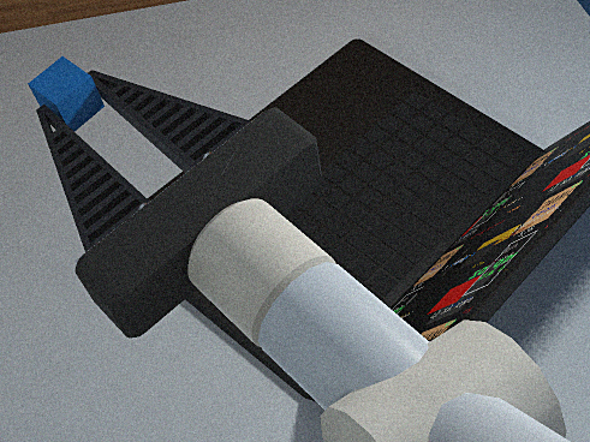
Query: Give me the range from the camera to the cube located at (x=67, y=93). Roughly is fine. Spell it out.
Result: Three hundred ninety-eight millimetres
Query: Find the distance between the spot at (x=559, y=410) and the camera. Roughly is fine. Spell it out.
Result: Two hundred ninety-three millimetres
Query: Check: the spot at (x=417, y=430) nearer than 600 millimetres to camera? Return a boolean.
Result: True
Query: the spot at (x=451, y=108) or the spot at (x=535, y=213) nearer to camera
Result: The spot at (x=535, y=213)
Query: Say whether the spot at (x=377, y=54) sits closer to the lens than the spot at (x=269, y=362) does. Return a boolean.
Result: False
